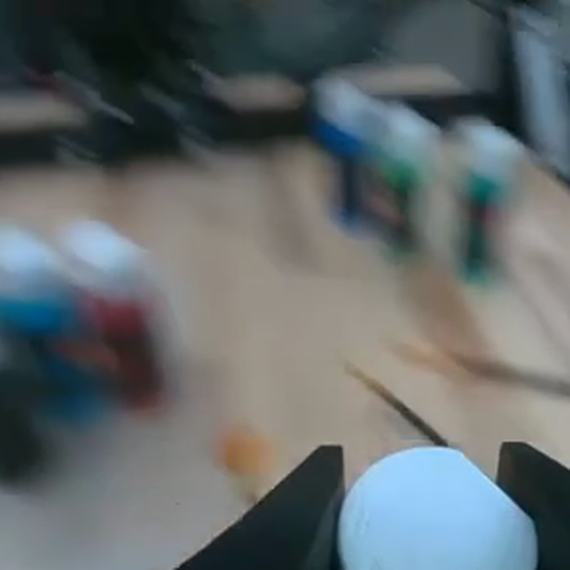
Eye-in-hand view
Question: If you swept your gaze across the photo from one side edge to the other, which edge, left or right, should you start from to reach the white cap near (436, 535) as early as possible?
Answer: right

Question: Going by the picture, should the bottle near (117, 294) be shifted right or left to make it less off-centre?
Answer: right

Question: If this photo were flipped left-to-right, would the white cap near (436, 535) be to the left or right of the bottle near (117, 294)?
Answer: left

Question: Assuming they are the same real size, which would fill less of this camera's frame, the white cap near (436, 535) or the bottle near (117, 294)?
Answer: the bottle

